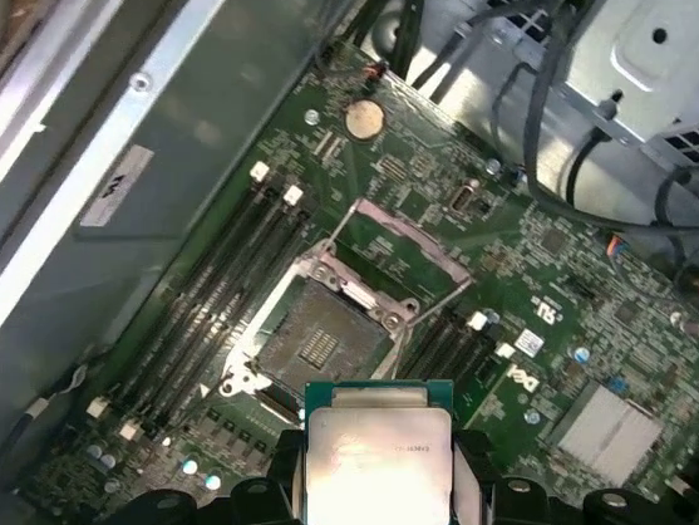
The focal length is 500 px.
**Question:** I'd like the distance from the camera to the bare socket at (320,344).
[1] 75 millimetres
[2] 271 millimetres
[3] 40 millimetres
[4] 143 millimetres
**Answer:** 2

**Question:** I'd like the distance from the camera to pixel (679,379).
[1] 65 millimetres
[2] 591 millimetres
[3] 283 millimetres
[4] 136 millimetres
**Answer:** 3

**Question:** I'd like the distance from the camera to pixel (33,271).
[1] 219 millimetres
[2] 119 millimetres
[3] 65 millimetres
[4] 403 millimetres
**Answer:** 2

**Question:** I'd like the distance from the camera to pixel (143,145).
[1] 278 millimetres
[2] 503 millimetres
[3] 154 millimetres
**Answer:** 3

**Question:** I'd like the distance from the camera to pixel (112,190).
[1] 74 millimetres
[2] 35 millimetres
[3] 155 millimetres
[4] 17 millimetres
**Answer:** 3

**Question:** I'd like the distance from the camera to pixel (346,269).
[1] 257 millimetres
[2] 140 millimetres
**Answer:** 1

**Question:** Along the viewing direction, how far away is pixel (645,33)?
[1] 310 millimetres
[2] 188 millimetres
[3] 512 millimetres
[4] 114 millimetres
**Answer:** 2

